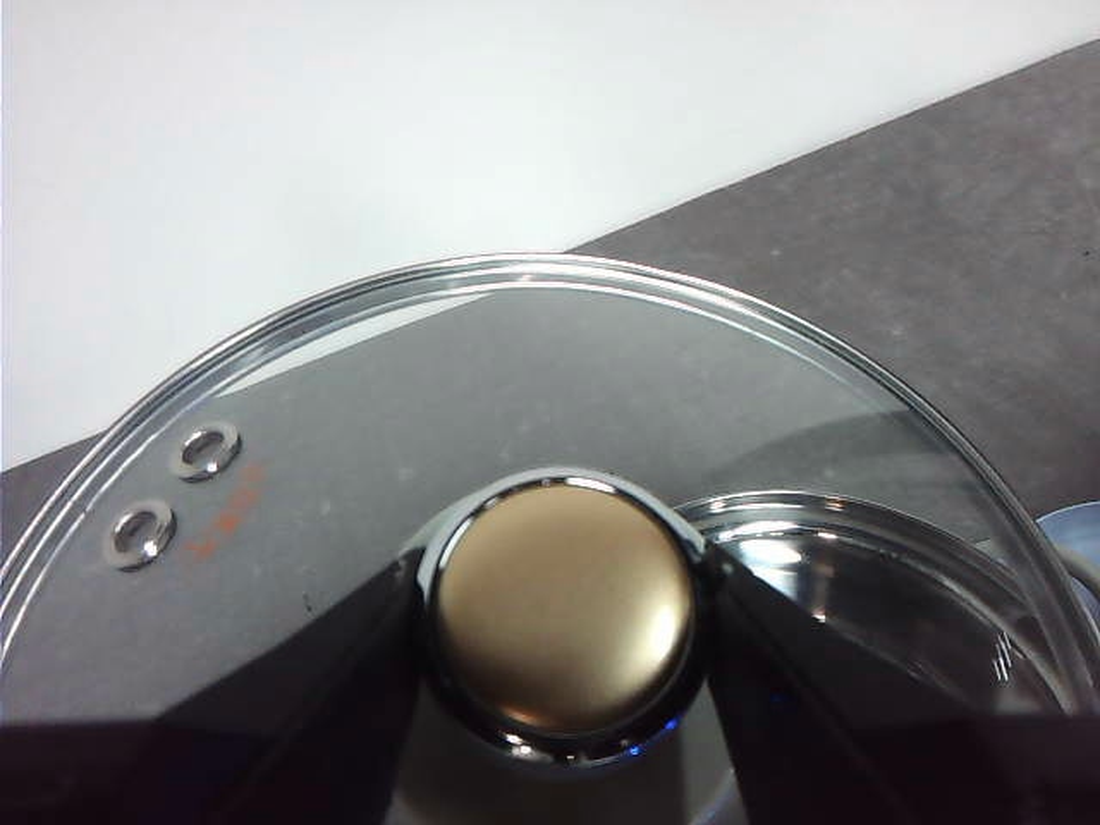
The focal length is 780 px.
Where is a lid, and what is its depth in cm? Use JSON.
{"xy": [272, 476], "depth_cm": 21.8}
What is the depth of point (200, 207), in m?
0.647
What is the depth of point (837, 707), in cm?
8.1
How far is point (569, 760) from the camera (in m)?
0.099
